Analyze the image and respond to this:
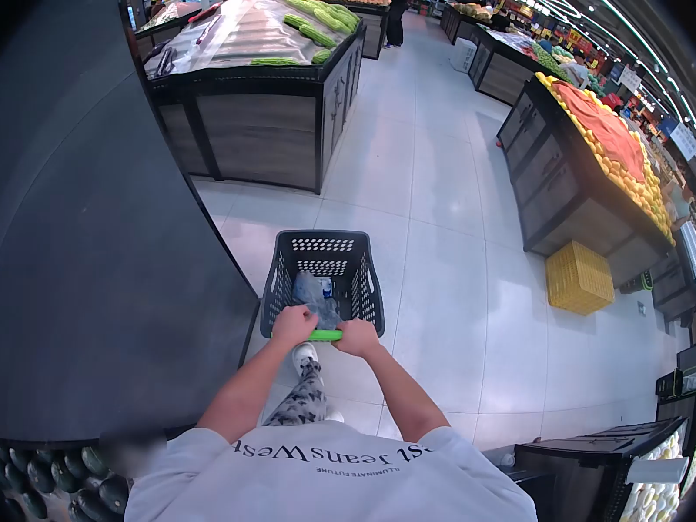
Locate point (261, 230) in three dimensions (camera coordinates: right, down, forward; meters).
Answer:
(-0.581, -0.208, 1.739)

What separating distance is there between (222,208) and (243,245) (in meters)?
0.304

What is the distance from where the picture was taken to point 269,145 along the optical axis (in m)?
1.479

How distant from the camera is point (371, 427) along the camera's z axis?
105.8 cm

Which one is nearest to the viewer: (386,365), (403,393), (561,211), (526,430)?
(403,393)

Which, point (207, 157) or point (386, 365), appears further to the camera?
point (207, 157)

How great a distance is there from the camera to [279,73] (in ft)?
3.453

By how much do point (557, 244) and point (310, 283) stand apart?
6.089ft

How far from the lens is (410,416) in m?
0.361

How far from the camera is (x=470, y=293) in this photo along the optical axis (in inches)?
62.52

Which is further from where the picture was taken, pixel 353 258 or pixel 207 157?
pixel 207 157

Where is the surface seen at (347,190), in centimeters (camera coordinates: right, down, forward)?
(-0.2, -49.5, 184.0)

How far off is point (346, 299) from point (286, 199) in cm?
83.4

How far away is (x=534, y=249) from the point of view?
1787 mm

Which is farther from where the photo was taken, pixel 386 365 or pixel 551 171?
pixel 551 171

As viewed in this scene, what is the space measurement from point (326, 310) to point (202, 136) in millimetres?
1414

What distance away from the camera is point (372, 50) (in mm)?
3039

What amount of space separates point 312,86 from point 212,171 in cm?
106.2

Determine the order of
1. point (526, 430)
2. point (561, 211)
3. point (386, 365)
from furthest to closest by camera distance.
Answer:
point (561, 211), point (526, 430), point (386, 365)

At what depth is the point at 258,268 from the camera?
171.3 centimetres

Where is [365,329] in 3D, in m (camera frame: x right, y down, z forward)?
(0.038, 0.148, 0.562)

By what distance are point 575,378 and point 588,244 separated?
1.083 metres

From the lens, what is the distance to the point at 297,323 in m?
0.548
